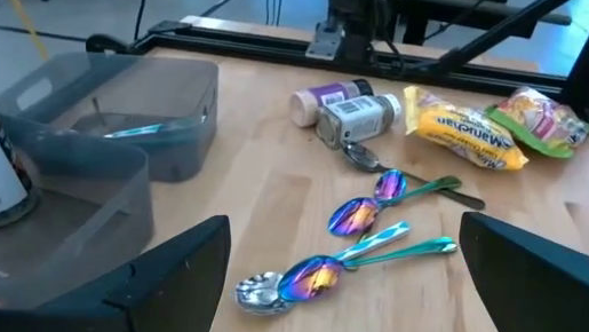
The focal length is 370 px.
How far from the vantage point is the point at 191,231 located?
9.3cm

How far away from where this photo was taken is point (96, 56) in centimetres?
44.3

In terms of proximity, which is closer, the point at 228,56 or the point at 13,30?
the point at 228,56

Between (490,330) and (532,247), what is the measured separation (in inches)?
10.02

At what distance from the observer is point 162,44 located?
67.4 centimetres

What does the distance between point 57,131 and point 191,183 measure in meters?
0.131

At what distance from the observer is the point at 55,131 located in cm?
33.1

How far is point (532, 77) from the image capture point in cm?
61.0

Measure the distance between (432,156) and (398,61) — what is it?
0.774ft

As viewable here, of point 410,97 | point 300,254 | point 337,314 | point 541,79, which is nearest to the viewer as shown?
point 337,314

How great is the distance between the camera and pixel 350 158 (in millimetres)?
423

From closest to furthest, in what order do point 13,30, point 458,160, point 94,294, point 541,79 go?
1. point 94,294
2. point 458,160
3. point 541,79
4. point 13,30

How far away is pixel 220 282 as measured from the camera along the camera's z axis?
9.9 cm

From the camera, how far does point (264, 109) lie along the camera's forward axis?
526 millimetres

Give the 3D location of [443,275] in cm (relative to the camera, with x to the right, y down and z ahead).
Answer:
(13.1, 9.6, 32.1)

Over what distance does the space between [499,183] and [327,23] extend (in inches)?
18.58

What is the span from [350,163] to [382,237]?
0.401ft

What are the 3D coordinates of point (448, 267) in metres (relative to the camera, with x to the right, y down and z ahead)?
(0.139, 0.091, 0.328)

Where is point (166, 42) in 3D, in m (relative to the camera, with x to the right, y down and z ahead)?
(-0.231, -0.223, 0.673)

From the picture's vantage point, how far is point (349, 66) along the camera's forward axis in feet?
2.034

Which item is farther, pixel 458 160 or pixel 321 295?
pixel 458 160

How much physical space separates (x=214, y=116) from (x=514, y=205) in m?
0.356

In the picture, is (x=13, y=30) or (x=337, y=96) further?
(x=13, y=30)
